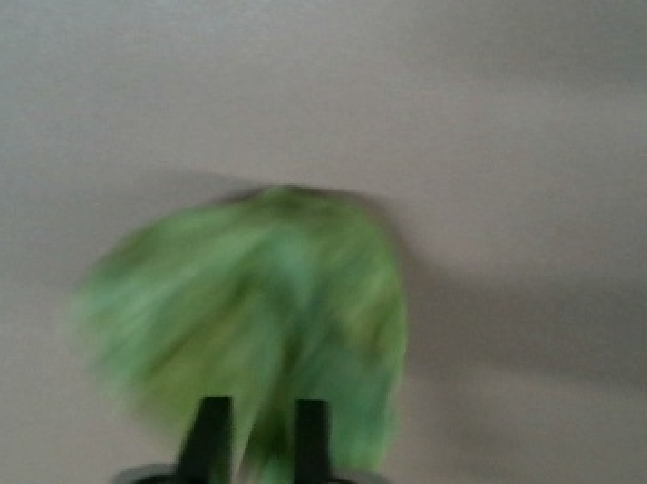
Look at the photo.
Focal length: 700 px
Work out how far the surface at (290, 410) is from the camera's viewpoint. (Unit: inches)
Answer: The depth is 7.5 in.
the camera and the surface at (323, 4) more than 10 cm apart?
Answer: yes
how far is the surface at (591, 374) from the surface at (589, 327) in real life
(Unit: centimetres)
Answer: Around 1.7 cm.
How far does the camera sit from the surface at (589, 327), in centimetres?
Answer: Maybe 22.5 cm.
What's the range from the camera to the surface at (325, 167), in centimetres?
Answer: It's roughly 22.2 cm from the lens.
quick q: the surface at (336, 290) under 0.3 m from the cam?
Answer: yes
